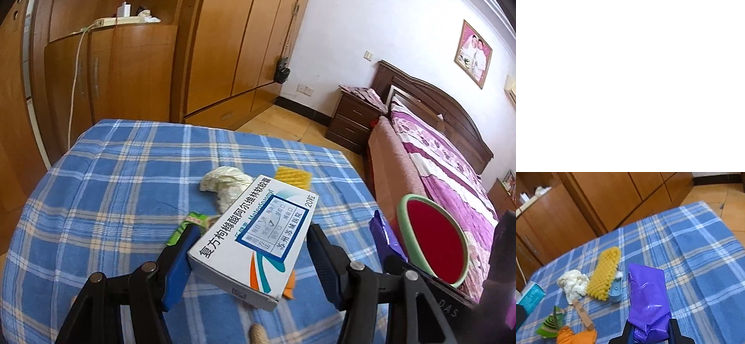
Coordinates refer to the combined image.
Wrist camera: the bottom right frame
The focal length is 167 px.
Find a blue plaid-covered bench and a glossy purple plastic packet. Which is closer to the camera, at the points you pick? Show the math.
Blue plaid-covered bench: at (710, 264), depth ≈ 20.8 cm
Glossy purple plastic packet: at (648, 301), depth ≈ 12.5 cm
Depths: 12.5 < 20.8
Answer: glossy purple plastic packet
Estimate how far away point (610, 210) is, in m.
0.876
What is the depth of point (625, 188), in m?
0.932
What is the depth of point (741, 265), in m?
0.188
